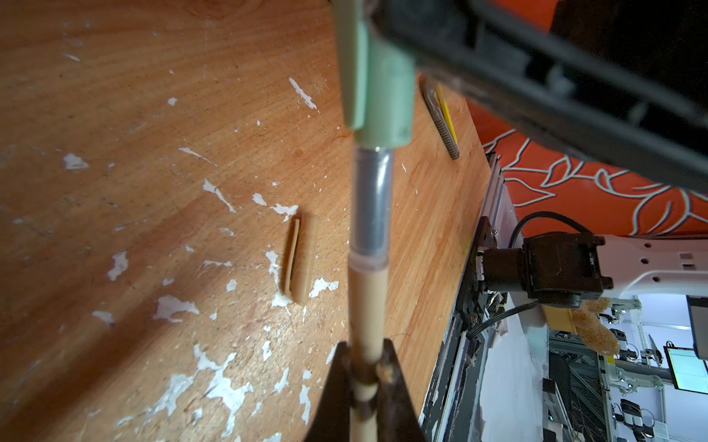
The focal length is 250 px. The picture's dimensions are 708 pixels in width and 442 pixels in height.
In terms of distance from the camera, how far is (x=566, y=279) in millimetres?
300

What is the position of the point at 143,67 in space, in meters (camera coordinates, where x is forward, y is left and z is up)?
(0.128, 0.112, 0.070)

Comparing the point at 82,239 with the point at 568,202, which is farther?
the point at 568,202

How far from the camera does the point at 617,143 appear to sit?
45 mm

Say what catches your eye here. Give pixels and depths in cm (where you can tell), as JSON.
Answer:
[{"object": "beige pen", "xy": [365, 302]}, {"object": "tan cap", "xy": [301, 260], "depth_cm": 16.9}, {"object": "table", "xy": [115, 153], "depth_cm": 11.6}, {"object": "sage green cap", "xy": [378, 83]}]

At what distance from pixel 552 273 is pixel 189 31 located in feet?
1.362

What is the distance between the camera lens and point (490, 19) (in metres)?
0.039

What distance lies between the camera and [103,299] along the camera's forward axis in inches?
4.21

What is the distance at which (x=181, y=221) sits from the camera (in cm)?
13.1

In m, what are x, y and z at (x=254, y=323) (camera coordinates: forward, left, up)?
(0.150, 0.064, -0.063)

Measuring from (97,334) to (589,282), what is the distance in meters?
0.420

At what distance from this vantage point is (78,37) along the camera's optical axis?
4.43 inches

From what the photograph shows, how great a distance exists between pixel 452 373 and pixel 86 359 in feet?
1.128

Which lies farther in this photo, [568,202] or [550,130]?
[568,202]

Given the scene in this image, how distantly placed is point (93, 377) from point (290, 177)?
0.132m

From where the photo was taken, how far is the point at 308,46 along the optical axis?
0.691 feet

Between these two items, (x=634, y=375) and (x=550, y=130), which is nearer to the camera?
(x=550, y=130)

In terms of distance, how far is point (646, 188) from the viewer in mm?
501
